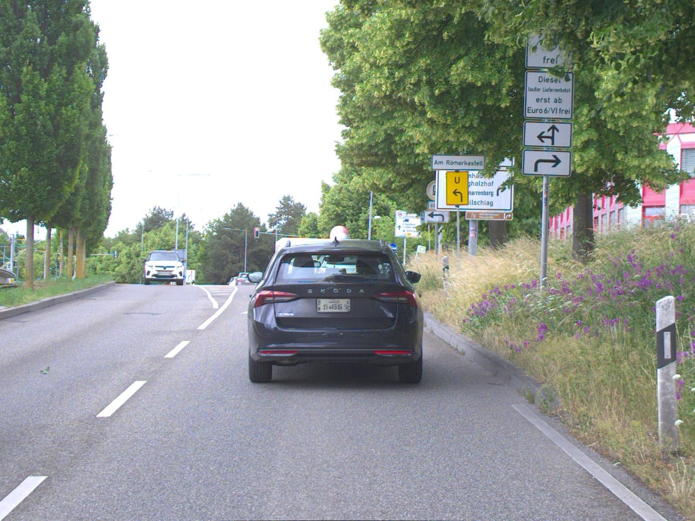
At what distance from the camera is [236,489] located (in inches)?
354

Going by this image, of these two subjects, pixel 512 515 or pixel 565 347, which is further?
pixel 565 347

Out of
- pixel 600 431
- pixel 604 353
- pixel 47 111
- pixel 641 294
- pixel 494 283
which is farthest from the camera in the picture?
pixel 47 111

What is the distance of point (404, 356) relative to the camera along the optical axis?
1380 centimetres

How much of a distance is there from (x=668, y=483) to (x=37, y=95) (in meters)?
34.6

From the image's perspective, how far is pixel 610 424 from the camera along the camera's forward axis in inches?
435

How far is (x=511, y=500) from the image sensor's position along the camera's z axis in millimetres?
8705

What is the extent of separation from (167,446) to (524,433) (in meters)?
2.77

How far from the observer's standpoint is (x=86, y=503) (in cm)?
839

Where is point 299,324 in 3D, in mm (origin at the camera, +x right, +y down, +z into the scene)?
(-452, 586, 13848)

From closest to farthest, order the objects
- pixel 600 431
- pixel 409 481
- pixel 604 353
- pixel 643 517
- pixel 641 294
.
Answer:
pixel 643 517 → pixel 409 481 → pixel 600 431 → pixel 604 353 → pixel 641 294

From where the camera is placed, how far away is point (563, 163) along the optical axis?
1821cm

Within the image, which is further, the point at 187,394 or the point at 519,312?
the point at 519,312

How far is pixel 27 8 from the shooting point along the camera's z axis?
138 ft

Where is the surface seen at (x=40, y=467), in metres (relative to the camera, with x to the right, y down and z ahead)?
(-2.00, 1.34, 9.65)

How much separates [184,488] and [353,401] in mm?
4770

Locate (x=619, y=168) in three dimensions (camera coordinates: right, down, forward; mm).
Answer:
(4456, -1503, 24457)

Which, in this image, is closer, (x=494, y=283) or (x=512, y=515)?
(x=512, y=515)

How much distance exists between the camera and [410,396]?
46.7 feet

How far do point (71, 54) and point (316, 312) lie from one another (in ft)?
98.3

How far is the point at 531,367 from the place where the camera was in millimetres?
15344

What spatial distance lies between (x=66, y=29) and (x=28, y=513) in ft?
116

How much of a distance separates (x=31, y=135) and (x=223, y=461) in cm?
3300
